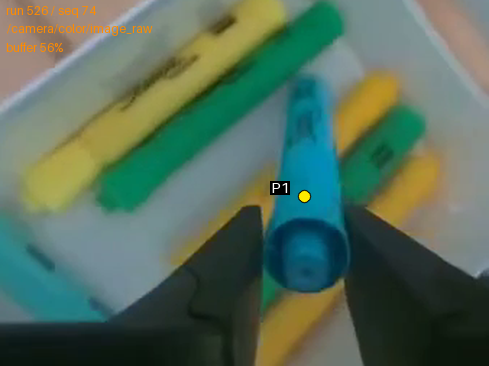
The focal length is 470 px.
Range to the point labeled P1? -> 100 millimeters
